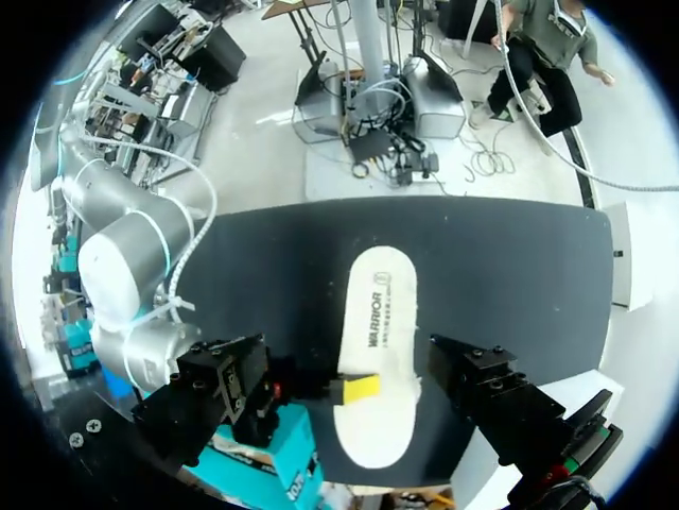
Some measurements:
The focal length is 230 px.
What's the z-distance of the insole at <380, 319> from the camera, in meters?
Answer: 0.201
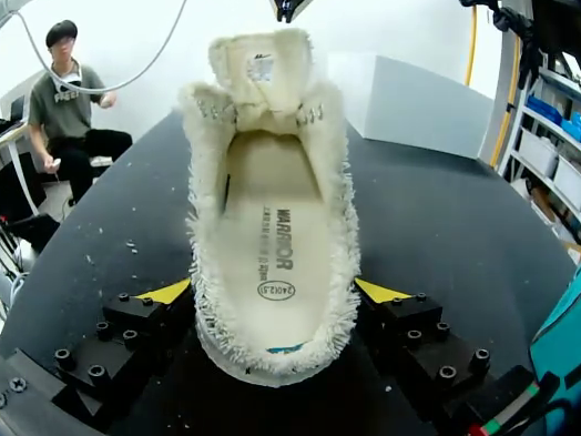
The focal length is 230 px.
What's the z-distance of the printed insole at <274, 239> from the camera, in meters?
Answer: 0.128
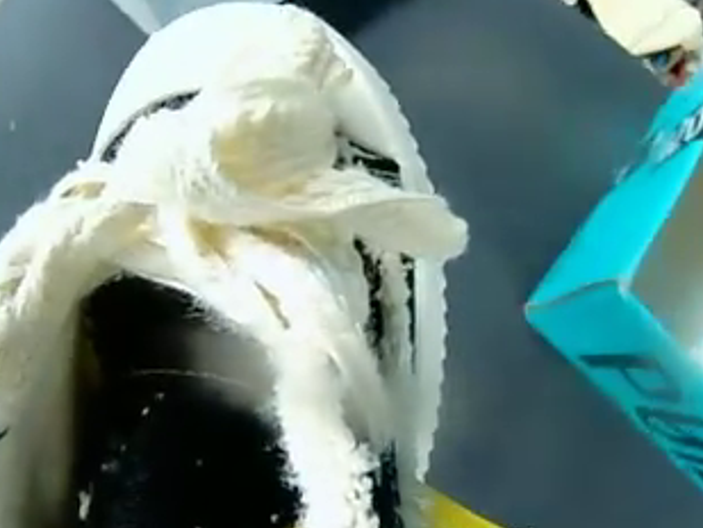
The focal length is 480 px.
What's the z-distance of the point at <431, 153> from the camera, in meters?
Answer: 0.381
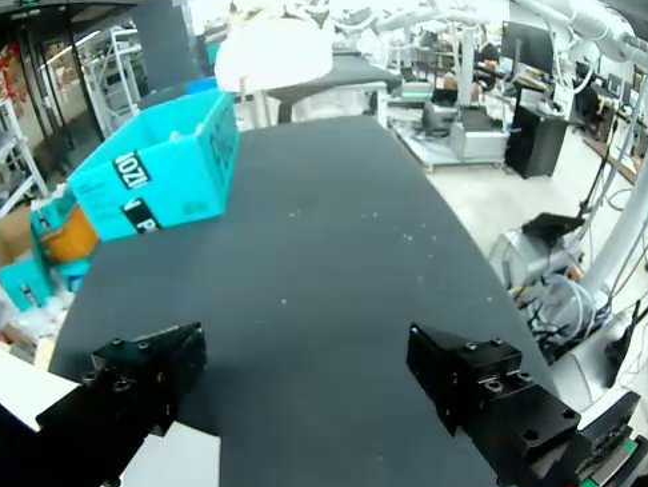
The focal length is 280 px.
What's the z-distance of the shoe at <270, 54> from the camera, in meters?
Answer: 0.159
